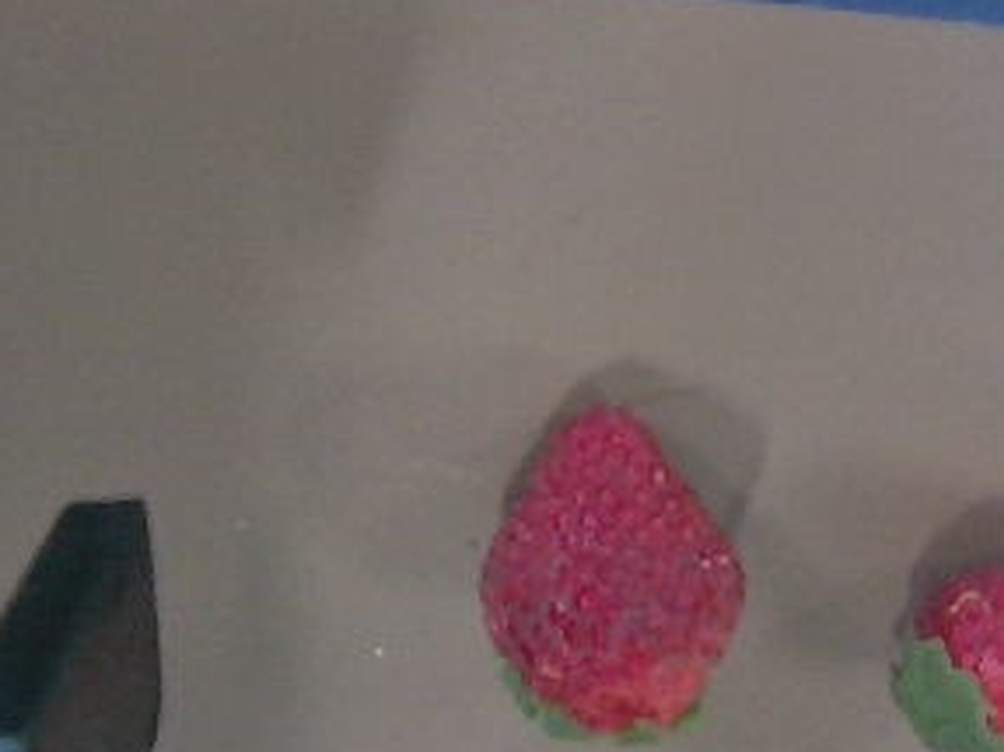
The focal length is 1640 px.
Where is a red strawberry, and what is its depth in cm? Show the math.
Pixel: (613, 575)
Endpoints: (526, 484), (691, 710)
Size in the image = sqrt((691 - 526)^2 + (710 - 484)^2) = 280 px
Physical size: about 3.2 cm
Distance = focal length * physical size / size in the image = 1640 * 3.2 / 280 = 18.7 cm
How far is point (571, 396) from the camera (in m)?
0.204
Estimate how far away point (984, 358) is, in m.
0.210
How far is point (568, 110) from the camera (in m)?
0.185
